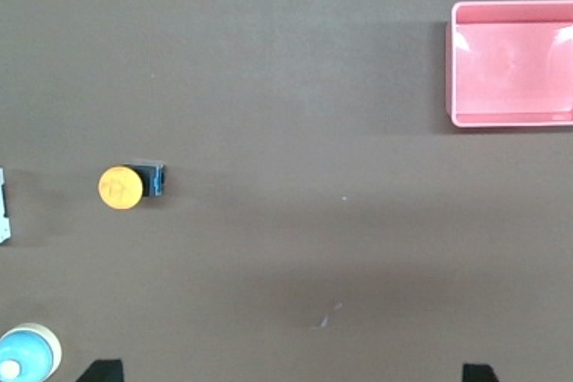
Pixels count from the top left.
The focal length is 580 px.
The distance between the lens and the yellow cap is fifty-one centimetres.
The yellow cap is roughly four centimetres across.
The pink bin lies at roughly fifty-seven centimetres from the camera.
